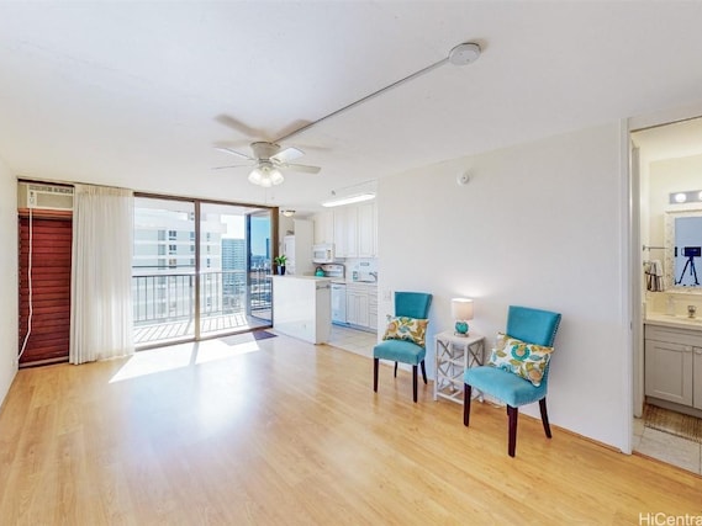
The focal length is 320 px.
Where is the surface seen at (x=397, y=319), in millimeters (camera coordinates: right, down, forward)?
(520, 635, 3538)

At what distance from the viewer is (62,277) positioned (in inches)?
162

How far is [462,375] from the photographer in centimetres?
334

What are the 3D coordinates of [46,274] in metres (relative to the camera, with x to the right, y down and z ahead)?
(-3.96, 0.14, 4.02)

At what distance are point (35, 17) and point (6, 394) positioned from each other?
3745mm

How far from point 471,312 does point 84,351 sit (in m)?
4.94

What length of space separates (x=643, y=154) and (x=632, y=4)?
2.35 m

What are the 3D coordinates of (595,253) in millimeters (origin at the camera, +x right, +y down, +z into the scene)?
(1903, -77, 2498)

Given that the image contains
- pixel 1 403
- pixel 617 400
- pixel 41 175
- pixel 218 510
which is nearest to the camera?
pixel 218 510

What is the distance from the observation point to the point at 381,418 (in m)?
2.83

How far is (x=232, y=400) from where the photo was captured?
313 centimetres

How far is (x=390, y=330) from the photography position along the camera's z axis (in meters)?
3.53

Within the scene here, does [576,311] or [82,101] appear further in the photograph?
[576,311]

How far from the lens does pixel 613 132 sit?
7.86 ft

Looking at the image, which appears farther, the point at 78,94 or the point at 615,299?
the point at 615,299

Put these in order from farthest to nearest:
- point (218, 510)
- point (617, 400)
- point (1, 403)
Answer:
point (1, 403), point (617, 400), point (218, 510)

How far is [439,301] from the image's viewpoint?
11.7 ft

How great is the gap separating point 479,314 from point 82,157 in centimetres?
426

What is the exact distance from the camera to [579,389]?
2.58 m

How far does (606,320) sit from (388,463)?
1965 mm

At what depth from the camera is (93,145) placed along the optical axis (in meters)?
2.76

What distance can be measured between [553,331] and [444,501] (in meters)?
1.49

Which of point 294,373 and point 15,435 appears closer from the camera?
point 15,435
